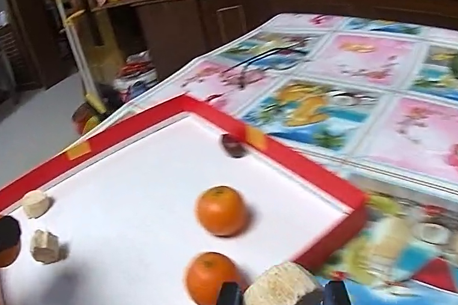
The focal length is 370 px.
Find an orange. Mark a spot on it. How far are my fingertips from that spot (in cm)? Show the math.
Where the fingertips would meet: at (282, 302), depth ~ 12.9 cm
Orange: at (222, 209), depth ~ 24.0 cm
Ahead = object depth - fingertip depth = 24.0 - 12.9 = 11.1 cm
Right of the fingertips ~ -3.8 cm
Down from the fingertips ~ -3.1 cm
Distance = sqrt(ahead**2 + right**2 + down**2) = sqrt(11.1**2 + (-3.8)**2 + (-3.1)**2) = 12.1 cm
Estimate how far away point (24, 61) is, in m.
2.87
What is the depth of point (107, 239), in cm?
26.5
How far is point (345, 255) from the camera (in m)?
0.24
